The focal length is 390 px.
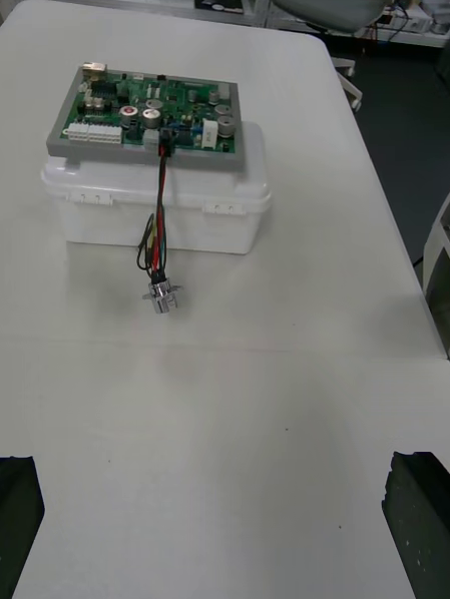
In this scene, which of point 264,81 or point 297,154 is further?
point 264,81

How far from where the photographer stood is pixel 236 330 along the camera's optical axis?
0.448m

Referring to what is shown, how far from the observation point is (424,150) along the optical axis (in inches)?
84.17

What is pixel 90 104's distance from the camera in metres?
0.415

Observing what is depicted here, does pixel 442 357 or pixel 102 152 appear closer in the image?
pixel 102 152

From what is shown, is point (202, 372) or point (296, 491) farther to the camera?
point (202, 372)

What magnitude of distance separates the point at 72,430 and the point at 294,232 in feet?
1.227

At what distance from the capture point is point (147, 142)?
0.383m

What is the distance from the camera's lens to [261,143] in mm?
479

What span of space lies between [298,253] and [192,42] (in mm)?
654

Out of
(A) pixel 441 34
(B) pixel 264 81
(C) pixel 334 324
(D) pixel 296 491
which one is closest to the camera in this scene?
(D) pixel 296 491

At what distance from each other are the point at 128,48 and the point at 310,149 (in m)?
0.467

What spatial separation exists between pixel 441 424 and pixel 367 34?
3.084m

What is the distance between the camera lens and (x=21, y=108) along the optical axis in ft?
2.107

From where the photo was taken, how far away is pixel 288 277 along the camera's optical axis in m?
0.503

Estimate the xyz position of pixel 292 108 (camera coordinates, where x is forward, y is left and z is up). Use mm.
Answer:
(763, -132, 377)

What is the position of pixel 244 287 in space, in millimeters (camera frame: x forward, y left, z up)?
(484, -23, 14)

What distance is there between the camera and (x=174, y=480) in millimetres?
349

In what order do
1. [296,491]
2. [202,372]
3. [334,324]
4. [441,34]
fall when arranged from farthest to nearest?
[441,34] > [334,324] > [202,372] > [296,491]

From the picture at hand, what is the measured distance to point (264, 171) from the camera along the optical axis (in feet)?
1.480

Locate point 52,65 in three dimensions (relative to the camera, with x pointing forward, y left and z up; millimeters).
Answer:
(735, 331, 450)

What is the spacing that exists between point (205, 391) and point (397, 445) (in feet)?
0.653

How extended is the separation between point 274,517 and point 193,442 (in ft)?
0.310
